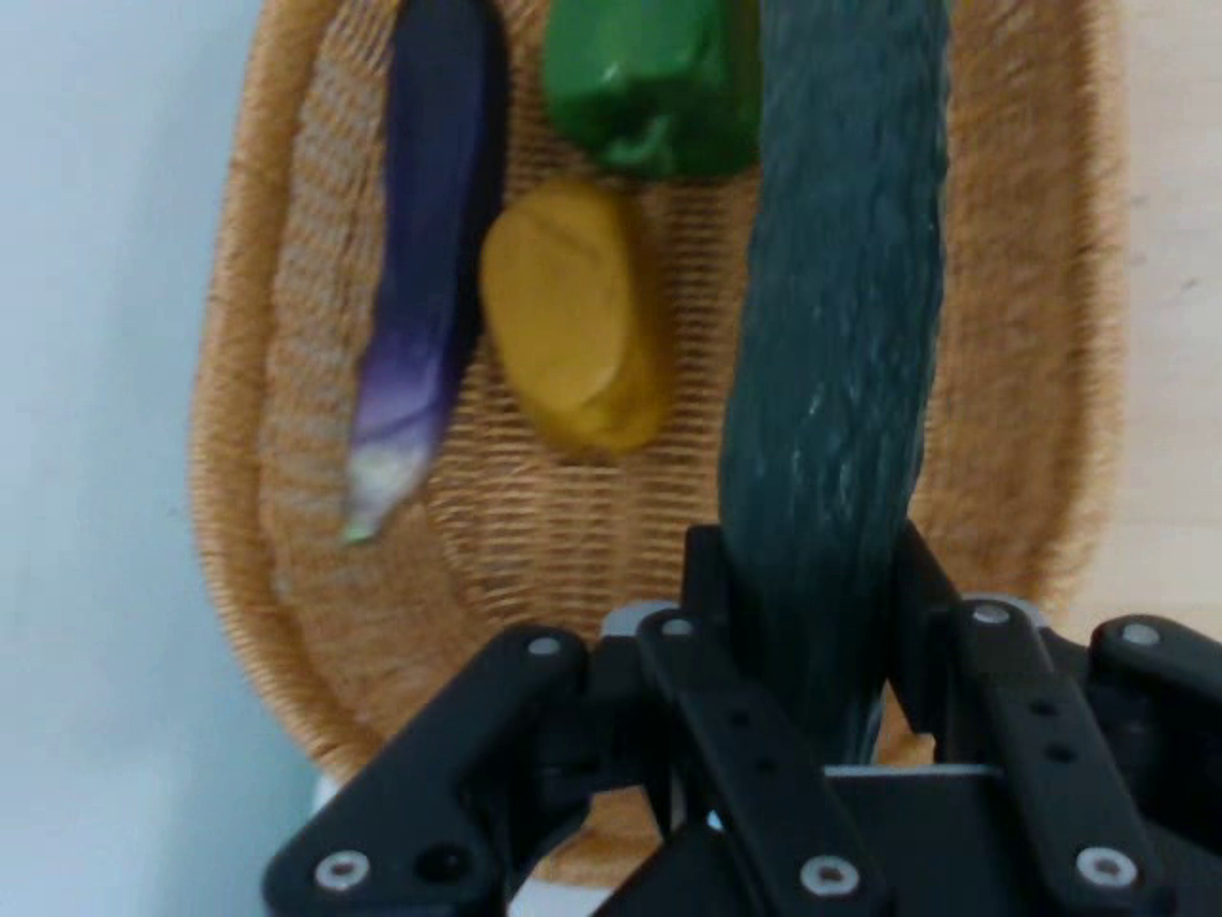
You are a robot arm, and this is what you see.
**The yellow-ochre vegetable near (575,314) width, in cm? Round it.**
5 cm.

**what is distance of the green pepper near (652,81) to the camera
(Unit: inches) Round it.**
13 in.

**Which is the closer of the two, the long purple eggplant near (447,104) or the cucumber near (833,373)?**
The cucumber.

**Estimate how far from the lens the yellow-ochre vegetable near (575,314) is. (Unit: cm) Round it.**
34 cm.

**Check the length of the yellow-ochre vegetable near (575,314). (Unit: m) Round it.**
0.08 m.

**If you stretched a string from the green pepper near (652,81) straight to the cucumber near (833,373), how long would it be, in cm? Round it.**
20 cm.

